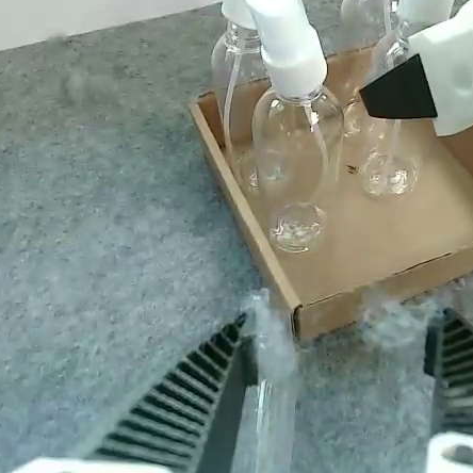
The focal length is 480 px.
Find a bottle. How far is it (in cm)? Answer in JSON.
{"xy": [297, 128], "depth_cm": 20.8}
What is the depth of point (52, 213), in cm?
29.4
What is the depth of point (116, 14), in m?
0.394
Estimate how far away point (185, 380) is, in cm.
10.3
